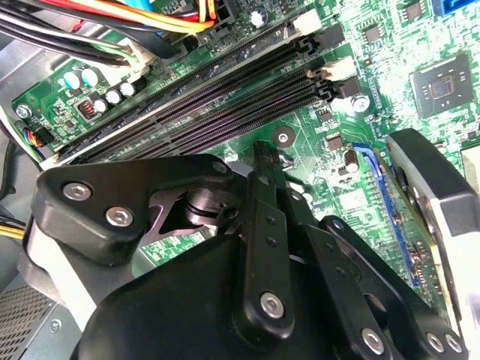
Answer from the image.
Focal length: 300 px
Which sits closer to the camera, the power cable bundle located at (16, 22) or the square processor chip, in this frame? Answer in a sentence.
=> Between the power cable bundle located at (16, 22) and the square processor chip, the one that comes first in depth is the power cable bundle.
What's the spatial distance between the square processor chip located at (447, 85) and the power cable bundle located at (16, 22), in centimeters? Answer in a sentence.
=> The distance of the square processor chip located at (447, 85) from the power cable bundle located at (16, 22) is about 16.0 cm.
